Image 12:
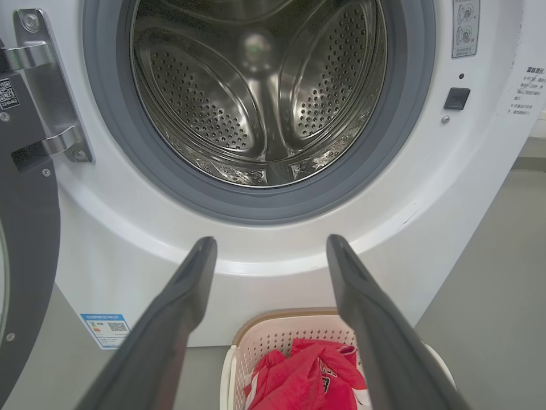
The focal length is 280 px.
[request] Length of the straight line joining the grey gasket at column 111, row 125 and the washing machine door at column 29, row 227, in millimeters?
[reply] 129
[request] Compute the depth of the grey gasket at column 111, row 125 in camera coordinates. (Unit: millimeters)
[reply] 298
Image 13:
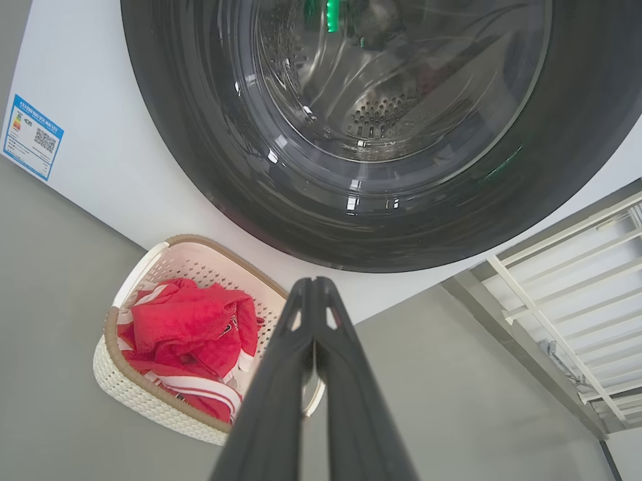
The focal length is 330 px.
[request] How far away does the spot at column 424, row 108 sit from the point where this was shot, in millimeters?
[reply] 381
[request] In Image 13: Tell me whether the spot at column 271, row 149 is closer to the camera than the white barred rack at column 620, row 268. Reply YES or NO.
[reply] YES.
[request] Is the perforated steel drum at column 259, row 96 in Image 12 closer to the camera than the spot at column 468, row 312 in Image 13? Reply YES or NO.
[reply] YES.
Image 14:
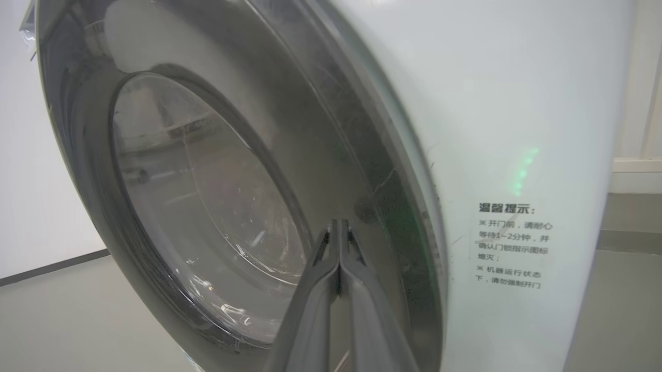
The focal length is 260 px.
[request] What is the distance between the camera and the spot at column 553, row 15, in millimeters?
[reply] 85
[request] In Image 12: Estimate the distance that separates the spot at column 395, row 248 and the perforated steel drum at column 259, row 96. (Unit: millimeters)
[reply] 455
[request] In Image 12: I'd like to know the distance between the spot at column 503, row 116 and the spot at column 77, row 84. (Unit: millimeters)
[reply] 446
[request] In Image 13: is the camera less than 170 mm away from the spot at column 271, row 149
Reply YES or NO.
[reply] NO.
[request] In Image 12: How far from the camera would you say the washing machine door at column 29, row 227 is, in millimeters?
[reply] 249
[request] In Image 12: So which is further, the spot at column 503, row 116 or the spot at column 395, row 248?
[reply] spot at column 395, row 248
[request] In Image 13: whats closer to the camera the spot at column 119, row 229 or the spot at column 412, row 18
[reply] spot at column 412, row 18
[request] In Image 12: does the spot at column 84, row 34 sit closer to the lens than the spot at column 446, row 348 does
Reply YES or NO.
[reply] YES.
